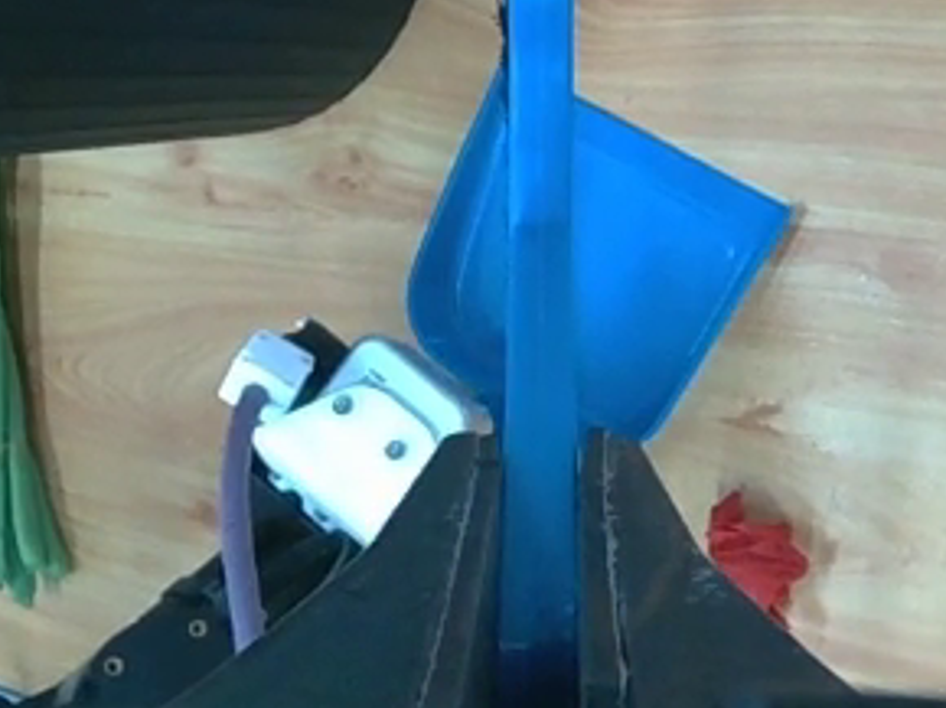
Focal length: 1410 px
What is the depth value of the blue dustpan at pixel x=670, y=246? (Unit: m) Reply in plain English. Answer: Approximately 0.505 m.
